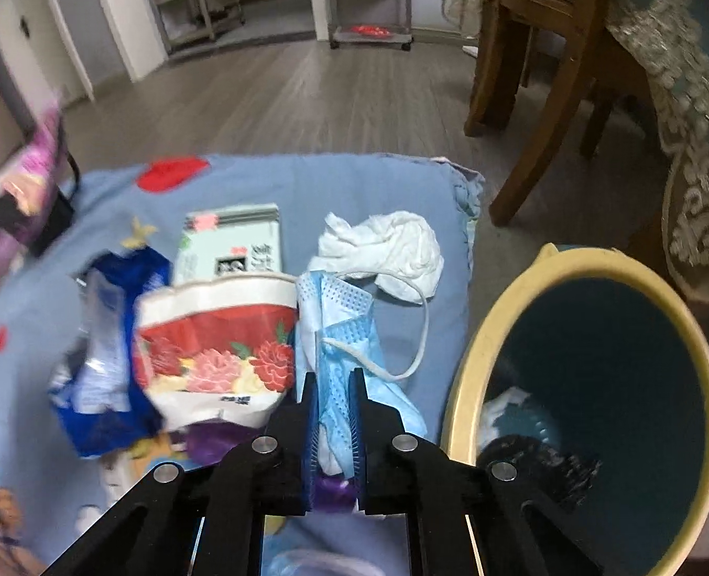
Which is nearer to us in this shot, the point at 574,129 or the point at 318,161? Format: JSON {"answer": "point at 318,161"}
Quick one: depth of the point at 104,160? Report lengths in centimetres. Format: JSON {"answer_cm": 78.5}
If you stretched a string from the point at 219,56 straight to the point at 522,386, how long would it be? Report lengths in centimetres. Format: JSON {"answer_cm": 181.5}
Which of the point at 358,335 and the point at 522,386 is at the front, depth-wise? Format: JSON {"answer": "point at 358,335"}
How far does the camera sit from the point at 219,56? Report lengths in centimetres. Format: JSON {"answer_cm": 123.6}
